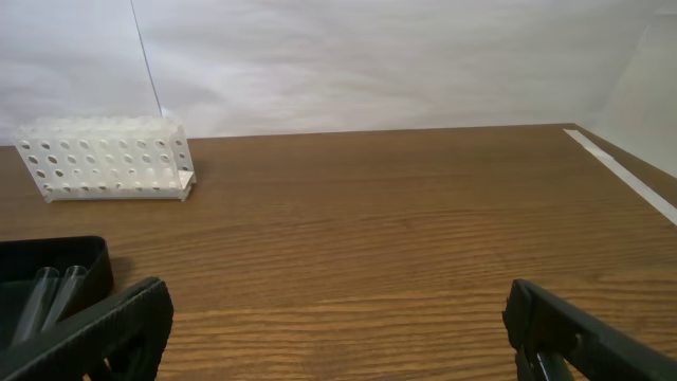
Before grasping the test tube at x=46, y=282, does the gripper need to go left? Return a boolean.
True
Give the distance from the end effector fingertips to the white rack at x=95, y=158. Use inches. Reply in plain English.
17.2 inches from the fingertips.
Teleop check — nudging the hand 9.8 inches forward, would it still be short of the test tube at x=46, y=282? Return a boolean.
False
